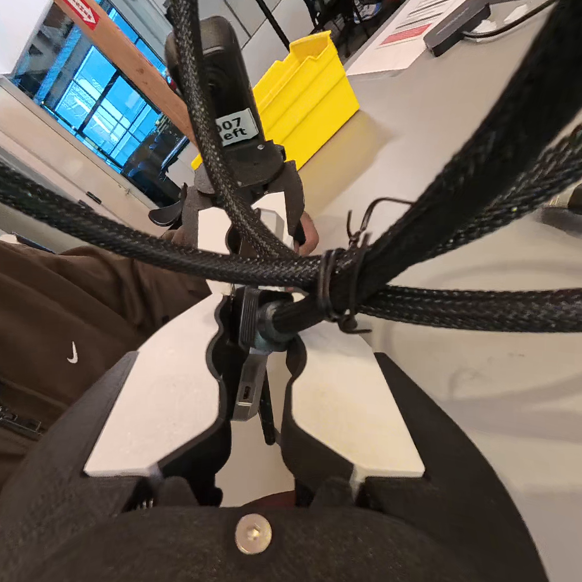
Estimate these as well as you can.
<question>Is the point at 66,469 further away from the camera than the point at 54,339? Reply YES or NO.</question>
<answer>NO</answer>
<question>Is the point at 220,337 further away from the camera than the point at 410,50? Reply YES or NO.</question>
<answer>NO</answer>
<question>Is the point at 38,68 further away from the camera than the point at 325,270? Reply YES or NO.</question>
<answer>YES</answer>
<question>Distance of the point at 189,546 from the lens?</question>
<answer>4.3 centimetres</answer>
<question>What's the as-the-crow-flies distance from the point at 66,469 to the point at 325,270?</question>
<answer>6.9 centimetres</answer>
